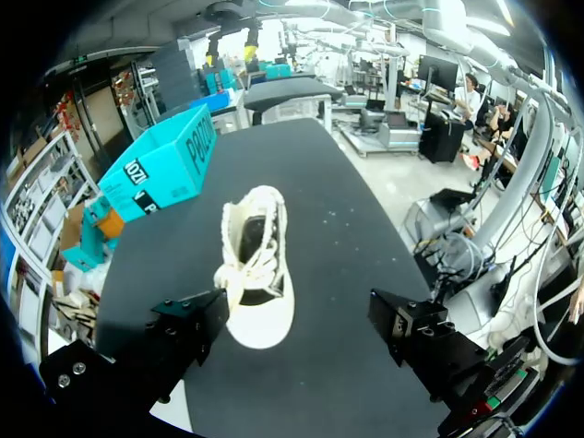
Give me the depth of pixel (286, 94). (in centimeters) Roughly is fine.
117
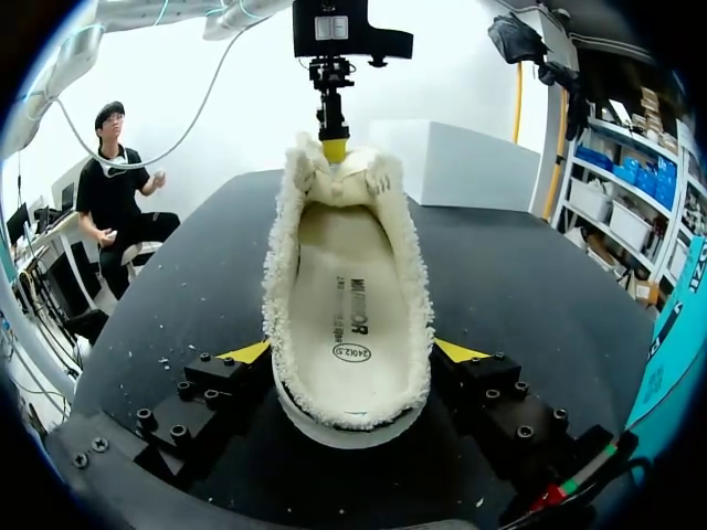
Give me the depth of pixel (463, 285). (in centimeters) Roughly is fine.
19
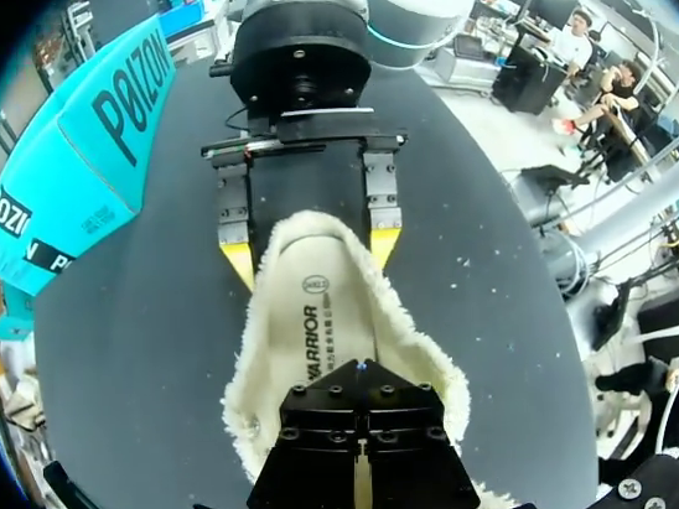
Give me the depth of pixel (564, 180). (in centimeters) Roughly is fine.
67
